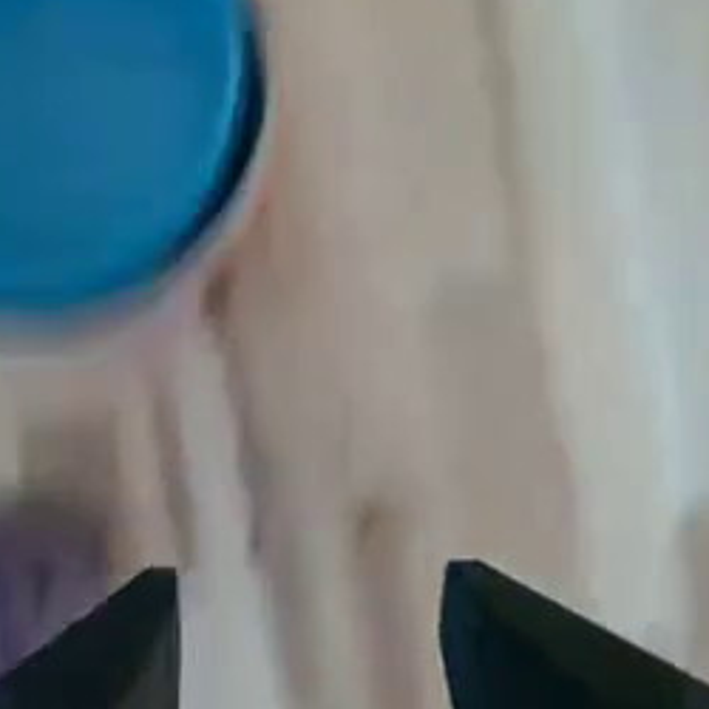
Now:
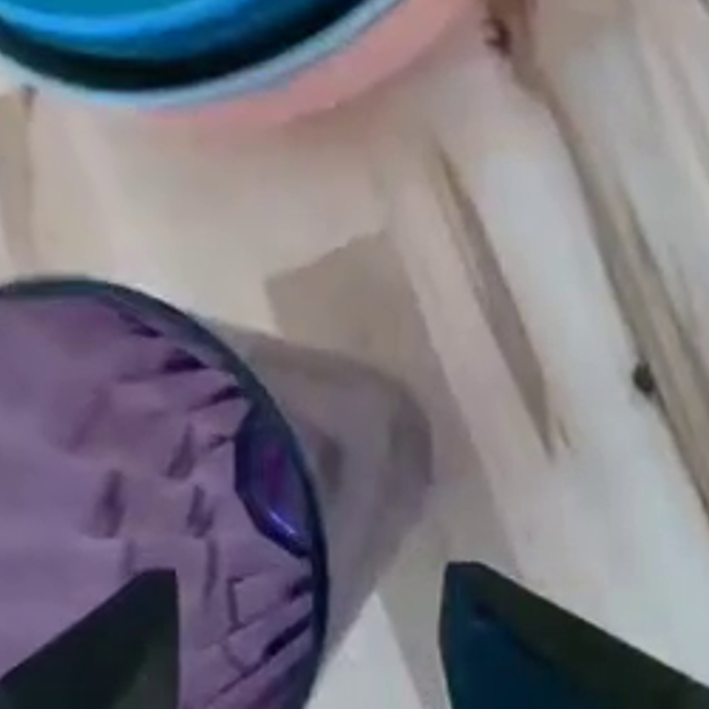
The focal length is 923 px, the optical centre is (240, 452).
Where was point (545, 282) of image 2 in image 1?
[209, 478]
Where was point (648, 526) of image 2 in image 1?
[246, 649]
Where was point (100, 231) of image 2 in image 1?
out of view
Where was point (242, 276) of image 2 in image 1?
[2, 425]
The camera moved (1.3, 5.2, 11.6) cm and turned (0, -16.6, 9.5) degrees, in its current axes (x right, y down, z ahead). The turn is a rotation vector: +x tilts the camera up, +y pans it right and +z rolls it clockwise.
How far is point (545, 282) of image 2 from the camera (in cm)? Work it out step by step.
In image 1: (209, 478)
Lens distortion: small
With the camera's turn undone = (209, 478) rotated by (0, 16.6, -9.5) degrees = (485, 461)
Disparity in y = 461 − 282 = 179 px
Pixels from centre = 461 − 452 = 9 px
Depth = (focal length × move down − pixels from centre × move ahead) ÷ disparity = (923 × 5.2 − 9 × 11.6) ÷ 179 = (4799.6 − 104.4) ÷ 179 = 4695.2 ÷ 179 = 26.2 cm
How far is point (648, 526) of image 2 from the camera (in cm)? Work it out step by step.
In image 1: (246, 649)
Lens distortion: small
With the camera's turn undone = (246, 649) rotated by (0, 16.6, -9.5) degrees = (556, 632)
Disparity in y = 632 − 526 = 106 px
Pixels from centre = 632 − 452 = 180 px
Depth = (focal length × move down − pixels from centre × move ahead) ÷ disparity = (923 × 5.2 − 180 × 11.6) ÷ 106 = (4799.6 − 2088) ÷ 106 = 2711.6 ÷ 106 = 25.6 cm
